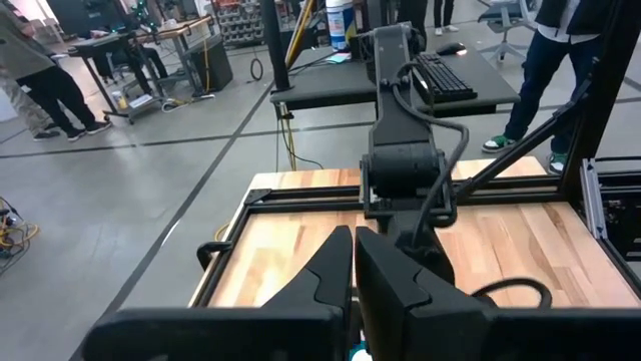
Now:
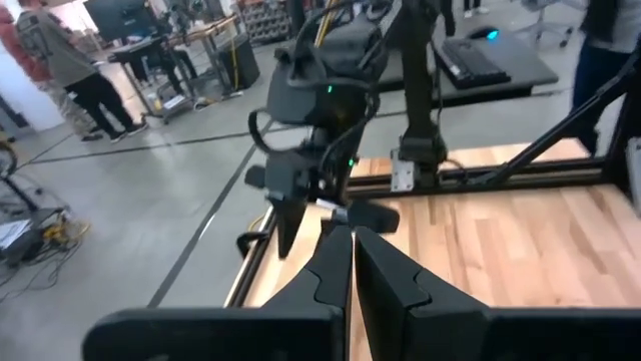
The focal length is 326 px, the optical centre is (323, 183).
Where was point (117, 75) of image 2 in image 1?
[79, 70]
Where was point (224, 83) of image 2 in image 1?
[195, 85]
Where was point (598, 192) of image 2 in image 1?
[553, 209]
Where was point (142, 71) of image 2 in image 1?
[107, 67]
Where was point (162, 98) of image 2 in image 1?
[128, 97]
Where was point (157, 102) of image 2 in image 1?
[122, 101]
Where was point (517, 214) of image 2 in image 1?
[479, 228]
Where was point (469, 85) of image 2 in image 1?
[437, 100]
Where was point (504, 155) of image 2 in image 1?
[469, 171]
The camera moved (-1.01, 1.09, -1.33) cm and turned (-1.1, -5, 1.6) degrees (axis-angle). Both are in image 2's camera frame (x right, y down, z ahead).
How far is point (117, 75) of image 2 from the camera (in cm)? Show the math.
Same point in image 1: (79, 70)
Lens distortion: small
With the camera's turn undone = (79, 70) rotated by (1.1, 5, -1.6) degrees = (116, 76)
Disparity in x = 116 - 117 = -1 px, too small to triangulate
Estimated depth: about 401.5 cm
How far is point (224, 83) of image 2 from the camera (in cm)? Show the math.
Same point in image 1: (195, 85)
Lens distortion: small
With the camera's turn undone = (195, 85) rotated by (1.1, 5, -1.6) degrees = (224, 84)
Disparity in y = 84 - 83 = 1 px, too small to triangulate
Estimated depth: about 433.6 cm
